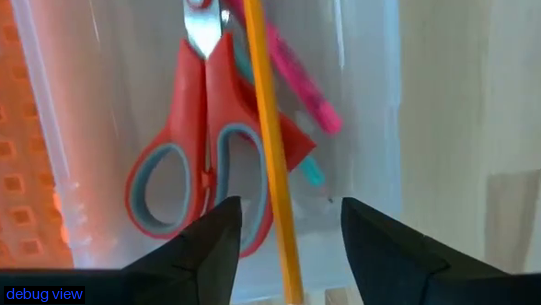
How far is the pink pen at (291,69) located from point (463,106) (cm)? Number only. 9.6
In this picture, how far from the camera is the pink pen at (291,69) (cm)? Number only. 13.9
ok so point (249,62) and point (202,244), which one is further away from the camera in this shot point (249,62)
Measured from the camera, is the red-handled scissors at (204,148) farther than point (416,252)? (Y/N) Y
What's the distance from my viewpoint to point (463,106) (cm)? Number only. 15.9
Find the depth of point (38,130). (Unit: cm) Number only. 14.7
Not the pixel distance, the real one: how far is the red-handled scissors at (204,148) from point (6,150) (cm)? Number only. 10.5
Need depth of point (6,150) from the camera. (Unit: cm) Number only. 14.8
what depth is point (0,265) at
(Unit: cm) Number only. 15.3
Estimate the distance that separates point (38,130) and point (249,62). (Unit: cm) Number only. 11.2
